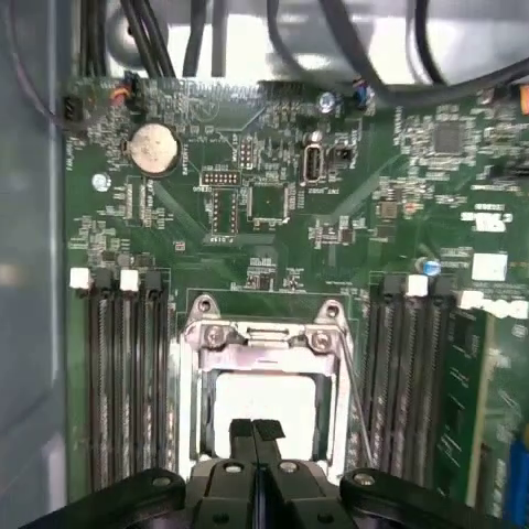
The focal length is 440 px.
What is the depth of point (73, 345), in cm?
19.9
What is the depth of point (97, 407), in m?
0.201
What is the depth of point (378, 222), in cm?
19.0
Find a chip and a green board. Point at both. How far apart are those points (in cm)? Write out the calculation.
Chip: at (447, 135), depth ~ 18.4 cm
Green board: at (465, 186), depth ~ 18.6 cm
Difference in the image plane ~ 2.3 cm
Depth difference = 18.6 - 18.4 = 0.2 cm
Distance = sqrt(difference in the image plane**2 + depth difference**2) = sqrt(2.3**2 + 0.2**2) = 2.3 cm
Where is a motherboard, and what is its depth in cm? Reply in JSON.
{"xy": [267, 234], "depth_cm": 19.2}
